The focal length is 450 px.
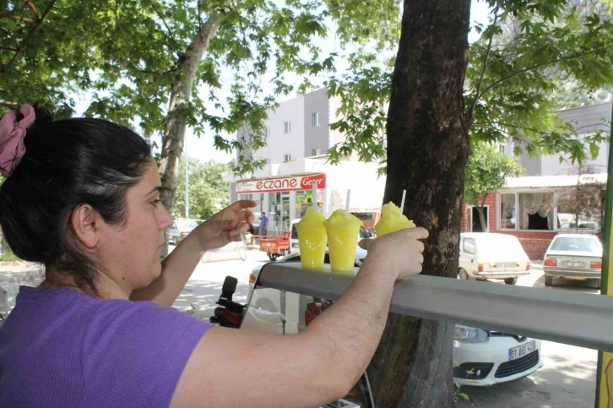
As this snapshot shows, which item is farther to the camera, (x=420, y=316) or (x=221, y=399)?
(x=420, y=316)

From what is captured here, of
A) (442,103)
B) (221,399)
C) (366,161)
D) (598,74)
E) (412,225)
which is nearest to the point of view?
(221,399)

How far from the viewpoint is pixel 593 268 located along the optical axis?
394 inches

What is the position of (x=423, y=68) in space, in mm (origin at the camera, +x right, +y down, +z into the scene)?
(752, -875, 2881)

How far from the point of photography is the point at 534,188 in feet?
59.8

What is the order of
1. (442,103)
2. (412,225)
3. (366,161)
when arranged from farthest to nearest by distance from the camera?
1. (366,161)
2. (442,103)
3. (412,225)

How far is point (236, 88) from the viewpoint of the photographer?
8.51 m

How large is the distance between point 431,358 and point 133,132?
4.06 ft

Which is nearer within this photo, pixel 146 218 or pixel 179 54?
pixel 146 218

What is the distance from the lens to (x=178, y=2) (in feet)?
25.6

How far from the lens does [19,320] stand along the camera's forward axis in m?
1.07

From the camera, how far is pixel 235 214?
1.98m

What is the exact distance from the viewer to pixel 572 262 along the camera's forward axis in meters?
10.8

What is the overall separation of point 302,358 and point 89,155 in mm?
714

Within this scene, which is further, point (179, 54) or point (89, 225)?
point (179, 54)

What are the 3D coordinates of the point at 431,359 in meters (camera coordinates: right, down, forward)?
(0.45, 0.55, 1.59)

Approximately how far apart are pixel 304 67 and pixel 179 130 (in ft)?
10.1

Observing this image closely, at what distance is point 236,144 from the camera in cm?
782

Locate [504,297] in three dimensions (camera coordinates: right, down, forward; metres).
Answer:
(0.42, 0.20, 0.96)

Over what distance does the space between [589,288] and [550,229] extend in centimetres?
970

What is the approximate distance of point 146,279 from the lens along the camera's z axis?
1244 mm

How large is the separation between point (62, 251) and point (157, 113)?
21.6ft

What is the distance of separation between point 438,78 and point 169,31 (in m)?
5.44
